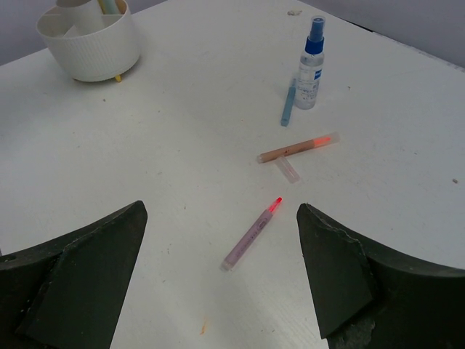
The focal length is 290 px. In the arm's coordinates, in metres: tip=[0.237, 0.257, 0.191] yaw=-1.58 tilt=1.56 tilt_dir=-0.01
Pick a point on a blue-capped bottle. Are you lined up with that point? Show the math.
Blue-capped bottle: at (312, 57)
Spot straight below the gripper: (236, 301)
Offset right in the picture ≈ 0.105 m
Offset up in the picture ≈ 0.276 m
Picture right, in the arm's axes = (cos(yaw), sin(yaw)) = (cos(-1.58), sin(-1.58)) = (-0.009, -1.000)
Picture up, in the arm's axes = (-sin(yaw), cos(yaw)) = (1.000, -0.009)
Move = offset right × picture right + offset up × picture up = 0.105 × (-0.009, -1.000) + 0.276 × (1.000, -0.009) = (0.275, -0.107) m
Goal = tip + move = (0.237, 0.257) + (0.275, -0.107) = (0.512, 0.150) m
Length of the move = √(0.275² + (-0.107)²) = 0.295 m
Lined up (within 0.02 m)? 0.295 ≥ 0.02, so no
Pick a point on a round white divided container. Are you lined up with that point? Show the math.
Round white divided container: at (97, 56)
Spot straight below the gripper: (236, 301)
Offset right in the picture ≈ -0.218 m
Offset up in the picture ≈ 0.355 m
Picture right, in the arm's axes = (cos(yaw), sin(yaw)) = (cos(-1.58), sin(-1.58)) = (-0.009, -1.000)
Picture up, in the arm's axes = (-sin(yaw), cos(yaw)) = (1.000, -0.009)
Move = offset right × picture right + offset up × picture up = -0.218 × (-0.009, -1.000) + 0.355 × (1.000, -0.009) = (0.357, 0.215) m
Goal = tip + move = (0.237, 0.257) + (0.357, 0.215) = (0.594, 0.472) m
Length of the move = √(0.357² + 0.215²) = 0.417 m
Lined up (within 0.02 m)? 0.417 ≥ 0.02, so no
